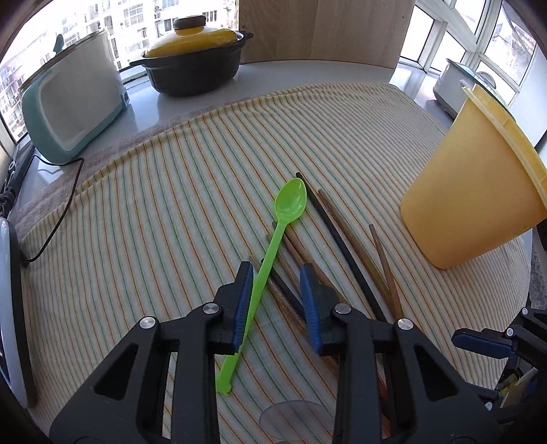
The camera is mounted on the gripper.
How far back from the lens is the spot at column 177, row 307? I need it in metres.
About 0.126 m from the camera.
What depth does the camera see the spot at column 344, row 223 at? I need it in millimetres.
Estimated at 169 mm.
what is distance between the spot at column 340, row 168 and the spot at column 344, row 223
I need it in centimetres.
About 6.3 cm, straight-line.
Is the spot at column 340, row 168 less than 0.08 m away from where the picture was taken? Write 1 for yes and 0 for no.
0
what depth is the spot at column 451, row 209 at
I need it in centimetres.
11.7 cm, roughly.
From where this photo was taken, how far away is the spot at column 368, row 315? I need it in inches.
5.3 in from the camera.
